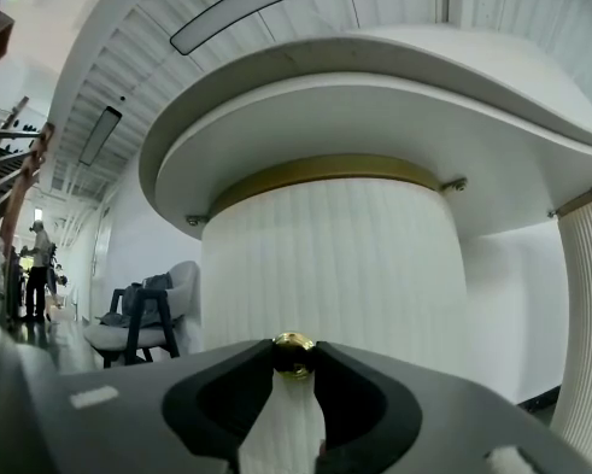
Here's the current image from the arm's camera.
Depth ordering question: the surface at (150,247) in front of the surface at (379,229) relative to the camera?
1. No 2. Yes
1. No

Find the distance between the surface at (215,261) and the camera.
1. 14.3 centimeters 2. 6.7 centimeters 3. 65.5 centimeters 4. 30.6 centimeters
1. 14.3 centimeters

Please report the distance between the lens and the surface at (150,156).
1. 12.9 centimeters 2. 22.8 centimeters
1. 12.9 centimeters

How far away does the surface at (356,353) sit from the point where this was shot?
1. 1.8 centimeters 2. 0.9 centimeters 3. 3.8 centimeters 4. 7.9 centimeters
4. 7.9 centimeters

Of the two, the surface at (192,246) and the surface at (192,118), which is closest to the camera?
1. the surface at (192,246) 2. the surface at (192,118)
2. the surface at (192,118)

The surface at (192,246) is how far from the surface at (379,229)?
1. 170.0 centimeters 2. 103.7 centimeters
2. 103.7 centimeters

